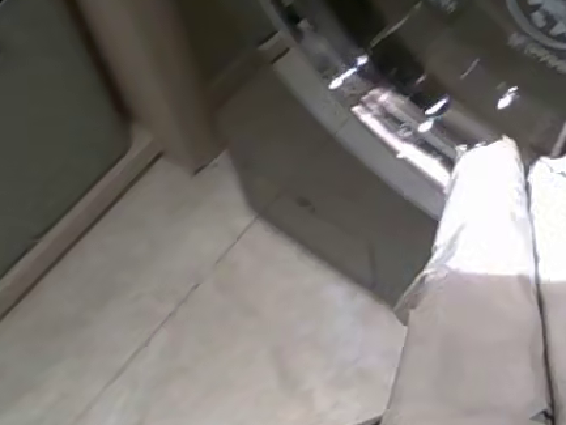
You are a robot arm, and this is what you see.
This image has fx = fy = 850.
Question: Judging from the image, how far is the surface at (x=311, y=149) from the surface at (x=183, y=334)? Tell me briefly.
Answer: That's roughly 346 mm.

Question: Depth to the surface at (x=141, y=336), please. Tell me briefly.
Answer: It's roughly 1013 mm from the lens.

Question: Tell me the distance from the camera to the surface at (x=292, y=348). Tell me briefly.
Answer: Somewhere near 969 mm.

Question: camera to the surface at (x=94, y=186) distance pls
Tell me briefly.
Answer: Somewhere near 1092 mm.

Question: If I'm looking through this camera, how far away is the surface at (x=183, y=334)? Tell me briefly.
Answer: Roughly 1004 mm from the viewpoint.

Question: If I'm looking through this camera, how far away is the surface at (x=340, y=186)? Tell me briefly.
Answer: Somewhere near 771 mm.

